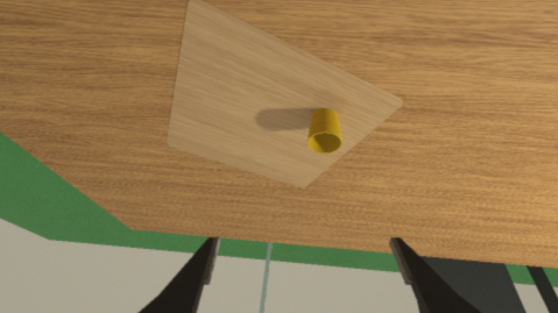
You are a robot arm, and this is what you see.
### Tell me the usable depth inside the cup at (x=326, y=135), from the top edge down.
4.6 cm

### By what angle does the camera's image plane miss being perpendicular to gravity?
55°

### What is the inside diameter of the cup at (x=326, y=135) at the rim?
4.6 cm

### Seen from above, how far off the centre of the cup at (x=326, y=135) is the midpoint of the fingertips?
15.7 cm

